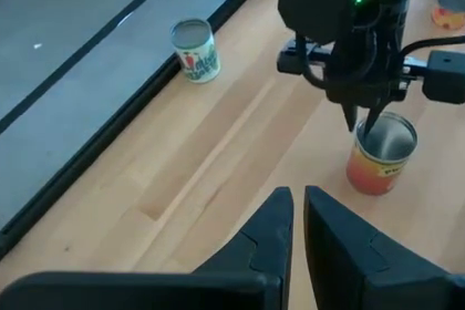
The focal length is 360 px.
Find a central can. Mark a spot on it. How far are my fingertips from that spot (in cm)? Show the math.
Where the fingertips would meet: pixel (294, 203), depth ≈ 11.0 cm
Central can: pixel (381, 155), depth ≈ 39.9 cm
Forward = object depth - fingertip depth = 39.9 - 11.0 = 28.9 cm
Right of the fingertips ≈ 12.4 cm
Down from the fingertips ≈ -0.2 cm
Straight-line distance = sqrt(forward^2 + right^2 + down^2) = sqrt(28.9^2 + 12.4^2 + (-0.2)^2) = 31.4 cm
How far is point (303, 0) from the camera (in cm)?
26.1
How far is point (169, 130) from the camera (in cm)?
55.7
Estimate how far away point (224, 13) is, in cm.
66.8
